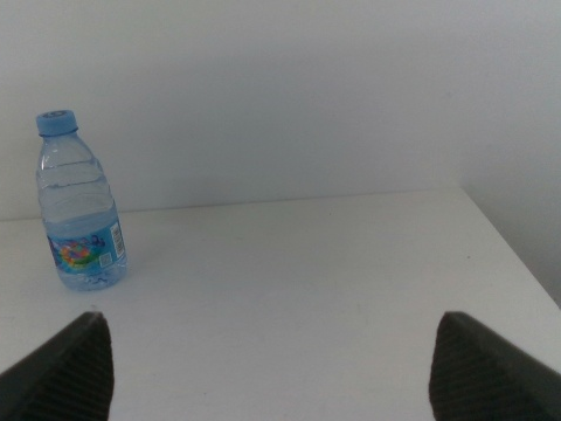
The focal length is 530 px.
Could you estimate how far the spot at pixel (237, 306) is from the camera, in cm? It's roughly 45.9 centimeters from the lens.
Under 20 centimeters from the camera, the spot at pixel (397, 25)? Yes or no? no
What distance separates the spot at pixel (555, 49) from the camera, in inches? That's 23.5 inches.
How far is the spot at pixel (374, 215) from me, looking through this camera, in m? I'd estimate 0.614 meters.
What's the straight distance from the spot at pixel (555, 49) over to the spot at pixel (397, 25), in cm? Just about 17.3 centimeters.
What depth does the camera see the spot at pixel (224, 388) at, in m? I'd say 0.368 meters.
